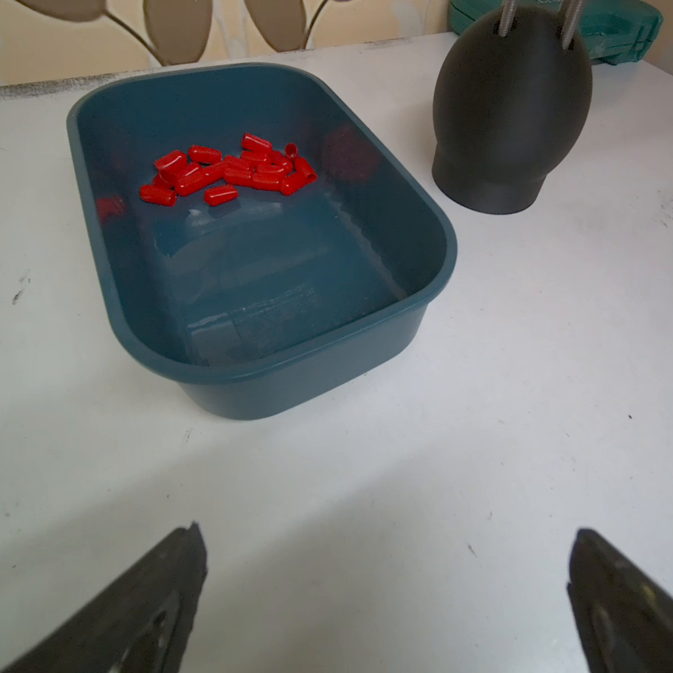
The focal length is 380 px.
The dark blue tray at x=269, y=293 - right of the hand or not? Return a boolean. False
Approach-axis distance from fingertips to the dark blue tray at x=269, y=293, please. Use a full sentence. In the pointing direction, the distance still to close between the jaws and the dark blue tray at x=269, y=293 is 169 mm.
